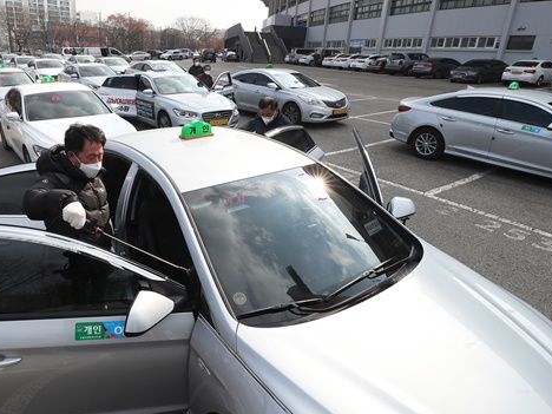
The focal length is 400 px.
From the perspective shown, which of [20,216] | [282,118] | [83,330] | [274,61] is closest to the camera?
[83,330]

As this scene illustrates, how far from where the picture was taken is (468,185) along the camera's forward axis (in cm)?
719

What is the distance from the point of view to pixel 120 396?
6.53 feet

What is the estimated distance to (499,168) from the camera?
820 cm

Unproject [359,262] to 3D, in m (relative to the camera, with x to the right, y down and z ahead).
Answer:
(0.47, 0.32, 2.30)

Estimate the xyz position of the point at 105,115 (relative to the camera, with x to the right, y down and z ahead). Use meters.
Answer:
(-3.26, -1.76, 7.54)

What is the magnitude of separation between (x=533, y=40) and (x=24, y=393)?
120 feet

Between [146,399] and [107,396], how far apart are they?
0.63 ft

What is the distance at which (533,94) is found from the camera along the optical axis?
7404 mm

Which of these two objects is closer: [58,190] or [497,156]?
[58,190]

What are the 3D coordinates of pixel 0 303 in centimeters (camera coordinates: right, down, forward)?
(-130, 46, 183)

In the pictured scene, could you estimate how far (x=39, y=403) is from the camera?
1912 mm

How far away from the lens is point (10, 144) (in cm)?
784

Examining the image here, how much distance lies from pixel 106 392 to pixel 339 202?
174 centimetres

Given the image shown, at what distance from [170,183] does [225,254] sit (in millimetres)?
579

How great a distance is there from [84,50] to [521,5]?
44022mm

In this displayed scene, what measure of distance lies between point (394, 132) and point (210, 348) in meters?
8.22

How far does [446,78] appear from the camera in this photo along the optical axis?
98.4 ft

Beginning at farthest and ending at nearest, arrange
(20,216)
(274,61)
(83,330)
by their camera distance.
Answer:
1. (274,61)
2. (20,216)
3. (83,330)

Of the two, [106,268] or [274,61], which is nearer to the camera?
[106,268]

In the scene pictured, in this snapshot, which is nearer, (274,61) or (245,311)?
(245,311)

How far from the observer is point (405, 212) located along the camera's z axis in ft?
9.68

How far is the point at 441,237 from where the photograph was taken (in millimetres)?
5157
